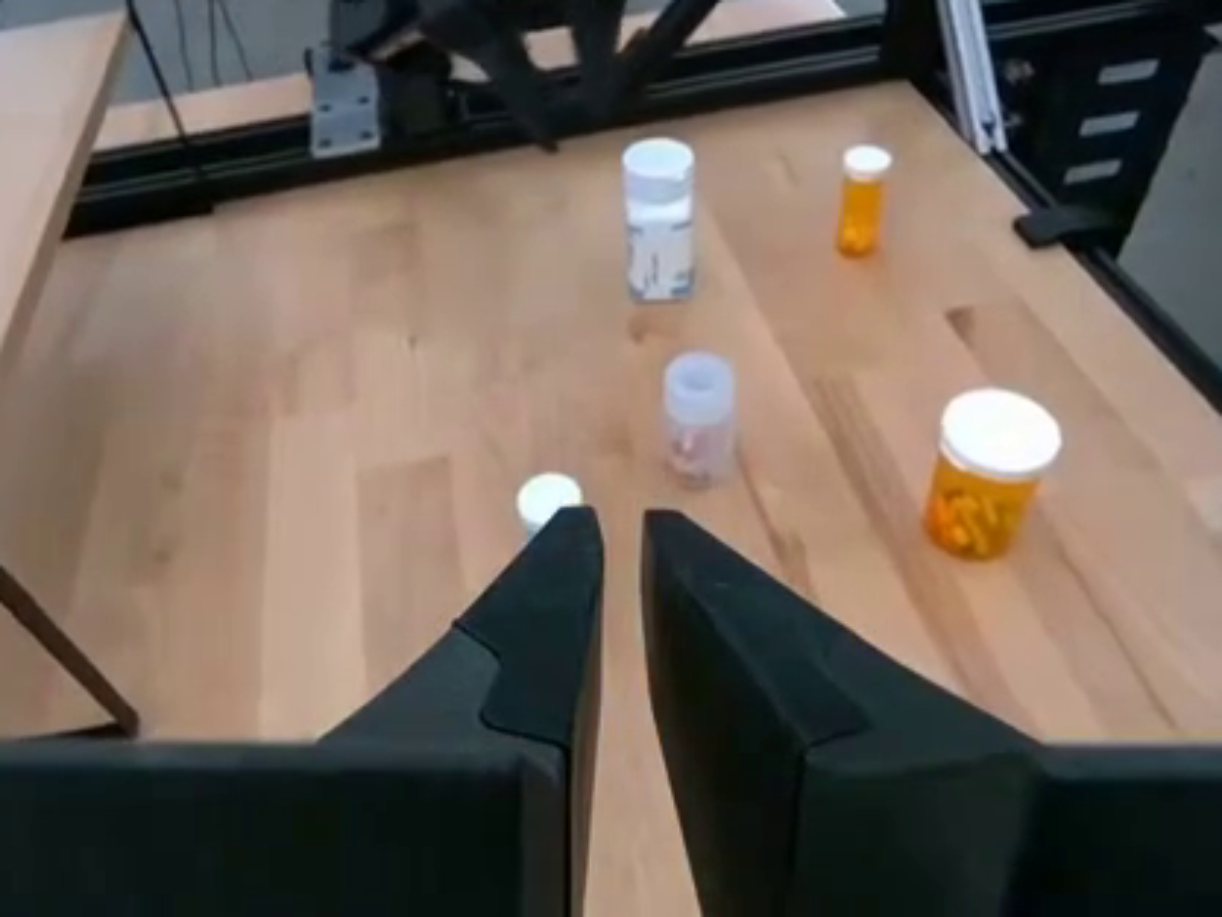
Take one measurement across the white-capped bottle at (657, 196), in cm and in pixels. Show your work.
Actual size ≈ 9.1 cm
Opposite edges: (657, 139), (657, 300)
Size in the image = 300 - 139 = 161 px
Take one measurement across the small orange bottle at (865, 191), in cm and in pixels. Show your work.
Actual size ≈ 6.6 cm
Opposite edges: (858, 257), (870, 146)
Size in the image = √((870 - 858)² + (257 - 146)²) = 112 px
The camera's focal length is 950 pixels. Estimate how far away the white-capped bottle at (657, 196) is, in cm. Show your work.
Distance = focal length × actual size / size in the image = 950 × 9.1 / 161 = 53.7 cm
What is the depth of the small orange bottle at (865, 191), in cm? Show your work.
Distance = focal length × actual size / size in the image = 950 × 6.6 / 112 = 56.0 cm
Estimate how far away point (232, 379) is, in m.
0.55
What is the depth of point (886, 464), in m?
0.45
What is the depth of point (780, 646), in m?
0.07
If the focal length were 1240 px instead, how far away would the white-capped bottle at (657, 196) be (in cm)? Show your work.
Distance = focal length × actual size / size in the image = 1240 × 9.1 / 161 = 70.1 cm
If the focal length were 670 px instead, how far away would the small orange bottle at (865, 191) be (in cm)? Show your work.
Distance = focal length × actual size / size in the image = 670 × 6.6 / 112 = 39.5 cm
